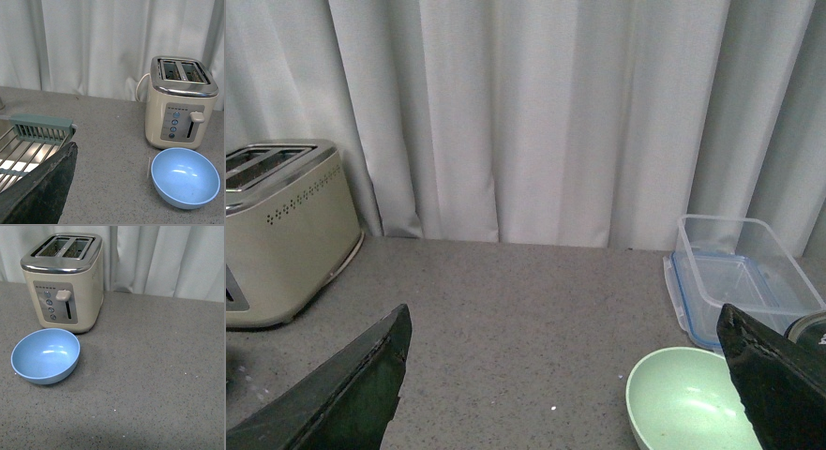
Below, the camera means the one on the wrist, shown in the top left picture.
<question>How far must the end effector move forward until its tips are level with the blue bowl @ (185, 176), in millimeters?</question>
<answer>215 mm more.</answer>
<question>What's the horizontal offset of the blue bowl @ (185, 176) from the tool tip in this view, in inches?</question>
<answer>4.1 in right to line up with the blue bowl @ (185, 176).</answer>
